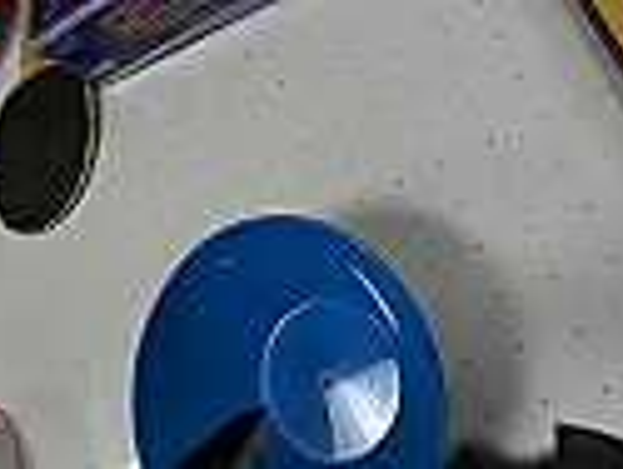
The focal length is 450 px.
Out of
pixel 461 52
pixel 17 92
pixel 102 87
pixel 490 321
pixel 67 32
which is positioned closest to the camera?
pixel 490 321

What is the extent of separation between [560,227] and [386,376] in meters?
0.105

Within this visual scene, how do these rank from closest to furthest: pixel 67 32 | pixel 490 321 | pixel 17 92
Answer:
1. pixel 490 321
2. pixel 67 32
3. pixel 17 92

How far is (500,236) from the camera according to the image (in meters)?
0.197

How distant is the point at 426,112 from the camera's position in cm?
22.4

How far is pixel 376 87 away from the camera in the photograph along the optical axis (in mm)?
242

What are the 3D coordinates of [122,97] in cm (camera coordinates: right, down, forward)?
(-14.5, -10.6, 35.7)

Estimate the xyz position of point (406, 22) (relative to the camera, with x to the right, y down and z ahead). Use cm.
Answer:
(5.1, -11.3, 23.7)

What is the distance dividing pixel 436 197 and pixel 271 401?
0.455 feet

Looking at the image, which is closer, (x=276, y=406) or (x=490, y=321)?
(x=490, y=321)

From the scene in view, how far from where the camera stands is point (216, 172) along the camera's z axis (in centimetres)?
29.5

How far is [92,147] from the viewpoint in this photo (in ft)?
1.199

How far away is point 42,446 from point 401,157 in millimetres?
349

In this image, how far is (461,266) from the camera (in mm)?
206

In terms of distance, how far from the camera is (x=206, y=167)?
0.300 metres

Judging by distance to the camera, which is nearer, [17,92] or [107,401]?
[107,401]

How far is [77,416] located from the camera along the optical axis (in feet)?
1.140

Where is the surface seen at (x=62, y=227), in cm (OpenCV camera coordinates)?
(-19.9, -0.6, 37.7)

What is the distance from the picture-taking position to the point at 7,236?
0.419 meters

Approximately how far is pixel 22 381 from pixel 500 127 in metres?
0.404

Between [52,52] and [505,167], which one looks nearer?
[505,167]

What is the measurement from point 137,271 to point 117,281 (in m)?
0.023

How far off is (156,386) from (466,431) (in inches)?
5.92
